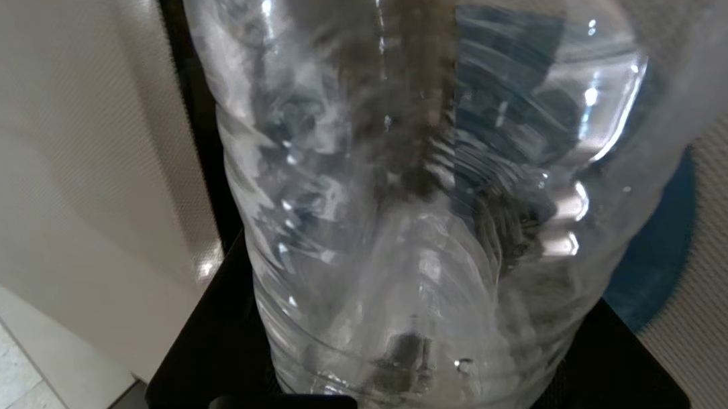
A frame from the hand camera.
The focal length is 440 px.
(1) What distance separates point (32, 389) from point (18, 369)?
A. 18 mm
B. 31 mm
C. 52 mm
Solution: C. 52 mm
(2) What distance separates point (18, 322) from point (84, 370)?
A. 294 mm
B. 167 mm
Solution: B. 167 mm
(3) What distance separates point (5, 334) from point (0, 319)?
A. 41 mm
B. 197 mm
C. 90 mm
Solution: A. 41 mm
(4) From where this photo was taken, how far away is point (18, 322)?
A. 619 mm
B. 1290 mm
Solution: A. 619 mm
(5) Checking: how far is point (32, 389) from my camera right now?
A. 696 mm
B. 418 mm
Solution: A. 696 mm
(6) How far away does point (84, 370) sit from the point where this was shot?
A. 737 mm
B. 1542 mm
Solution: A. 737 mm
